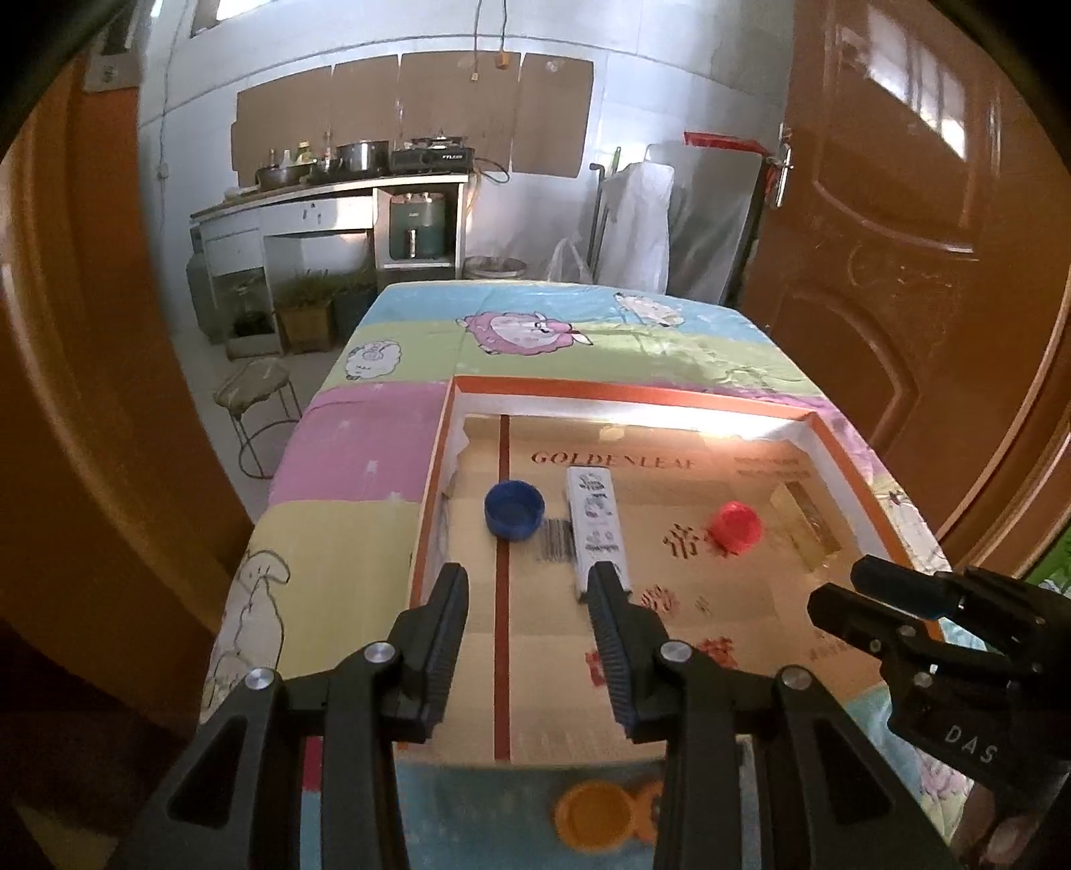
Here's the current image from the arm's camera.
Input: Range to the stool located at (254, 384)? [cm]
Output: ~95.0 cm
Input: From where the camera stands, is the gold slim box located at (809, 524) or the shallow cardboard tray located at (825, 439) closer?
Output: The gold slim box
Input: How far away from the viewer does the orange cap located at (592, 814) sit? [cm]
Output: ~11.0 cm
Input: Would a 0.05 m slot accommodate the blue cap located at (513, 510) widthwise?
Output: Yep
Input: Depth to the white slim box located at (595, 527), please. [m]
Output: ~0.202 m
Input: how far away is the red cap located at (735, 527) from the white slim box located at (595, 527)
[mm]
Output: ~84 mm
